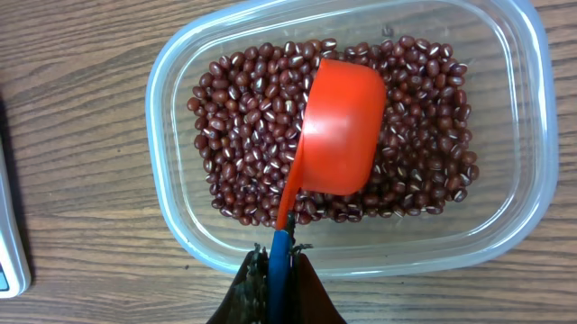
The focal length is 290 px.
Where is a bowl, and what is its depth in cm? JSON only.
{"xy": [493, 31], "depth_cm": 16.6}
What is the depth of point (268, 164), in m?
0.150
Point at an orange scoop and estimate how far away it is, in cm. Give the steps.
Pixel: (345, 106)
Edges: (299, 142), (371, 161)
Size in pixels = √((371 − 299)² + (161 − 142)²) = 74 px
Actual size ≈ 3.1 cm
Distance from the camera = focal length × actual size ÷ size in pixels = 290 × 3.1 ÷ 74 = 12.1 cm
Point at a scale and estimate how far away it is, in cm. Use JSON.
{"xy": [14, 273], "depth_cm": 23.0}
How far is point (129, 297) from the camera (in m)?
0.227
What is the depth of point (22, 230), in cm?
24.3
